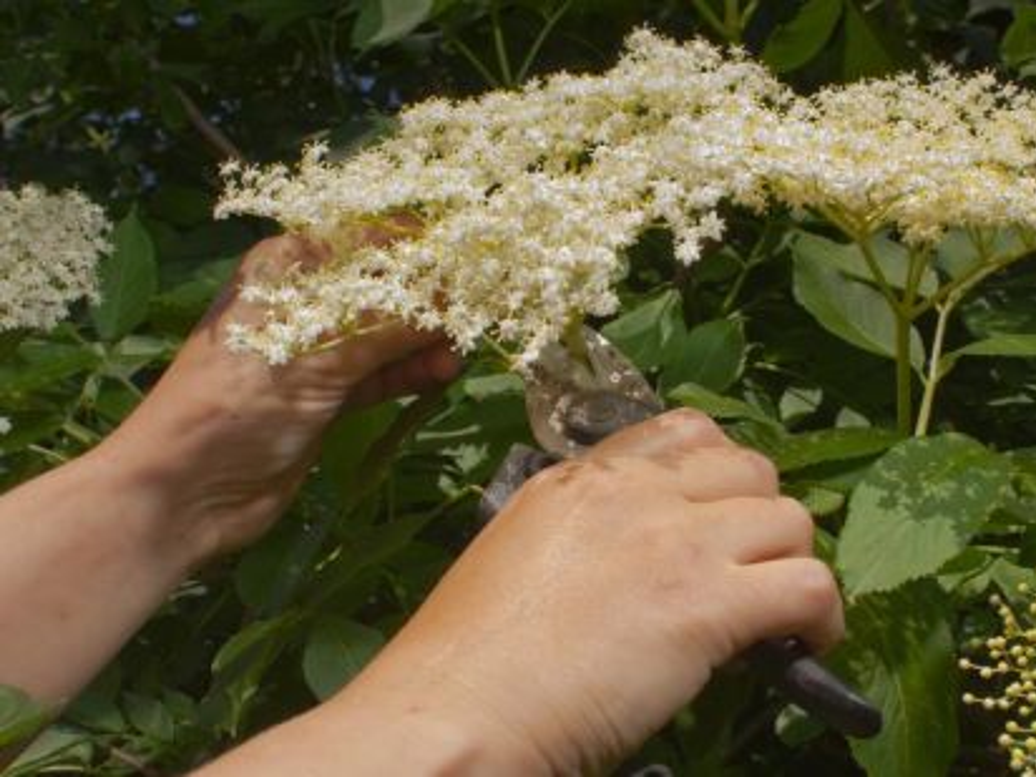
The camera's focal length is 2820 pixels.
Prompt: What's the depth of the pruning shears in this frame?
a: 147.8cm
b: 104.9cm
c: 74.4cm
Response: b: 104.9cm

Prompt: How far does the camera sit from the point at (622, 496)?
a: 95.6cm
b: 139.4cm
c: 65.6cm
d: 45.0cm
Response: a: 95.6cm

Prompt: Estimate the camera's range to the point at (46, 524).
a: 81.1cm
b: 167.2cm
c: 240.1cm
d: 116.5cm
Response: d: 116.5cm

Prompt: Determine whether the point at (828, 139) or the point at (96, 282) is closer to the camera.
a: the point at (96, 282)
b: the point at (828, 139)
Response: b: the point at (828, 139)

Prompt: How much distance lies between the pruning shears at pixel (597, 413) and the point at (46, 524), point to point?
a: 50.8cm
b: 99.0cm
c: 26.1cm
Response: c: 26.1cm

